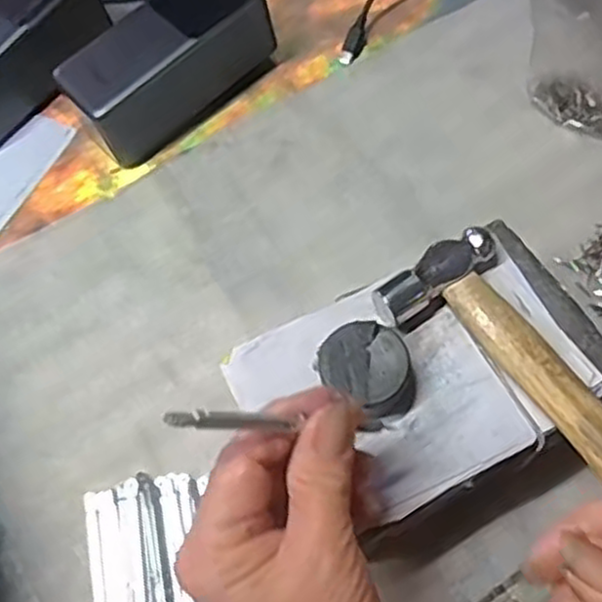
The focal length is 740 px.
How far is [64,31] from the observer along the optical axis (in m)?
0.463

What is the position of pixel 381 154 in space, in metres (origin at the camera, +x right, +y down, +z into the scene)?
(0.048, -0.088, 0.449)

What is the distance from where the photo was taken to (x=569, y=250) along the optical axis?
41.6 cm

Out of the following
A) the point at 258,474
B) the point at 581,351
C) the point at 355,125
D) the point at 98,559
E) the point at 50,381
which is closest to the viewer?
the point at 258,474

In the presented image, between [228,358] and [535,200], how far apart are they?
0.692 ft

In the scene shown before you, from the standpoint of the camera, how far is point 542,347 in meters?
0.314

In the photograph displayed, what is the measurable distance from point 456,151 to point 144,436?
0.244 meters

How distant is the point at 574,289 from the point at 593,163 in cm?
8.4

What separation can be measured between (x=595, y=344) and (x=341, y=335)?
11.5 centimetres

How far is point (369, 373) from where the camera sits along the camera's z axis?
31.1cm

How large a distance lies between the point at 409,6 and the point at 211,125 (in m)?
0.156

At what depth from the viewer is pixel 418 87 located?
46.9 cm

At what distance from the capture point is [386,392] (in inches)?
12.17

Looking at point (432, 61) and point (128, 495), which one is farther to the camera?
point (432, 61)

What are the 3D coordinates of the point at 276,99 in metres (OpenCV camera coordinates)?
(-0.015, -0.128, 0.475)

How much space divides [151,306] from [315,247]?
0.099 m

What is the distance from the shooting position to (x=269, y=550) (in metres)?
0.239

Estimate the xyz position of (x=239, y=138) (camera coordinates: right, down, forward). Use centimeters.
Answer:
(-3.8, -10.1, 46.4)

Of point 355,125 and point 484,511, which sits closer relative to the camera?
point 484,511

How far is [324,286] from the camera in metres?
0.414

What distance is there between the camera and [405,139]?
1.484 ft

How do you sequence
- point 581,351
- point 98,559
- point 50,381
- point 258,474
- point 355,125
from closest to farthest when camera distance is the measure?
point 258,474 → point 581,351 → point 98,559 → point 50,381 → point 355,125

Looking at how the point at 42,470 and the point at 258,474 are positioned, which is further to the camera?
the point at 42,470
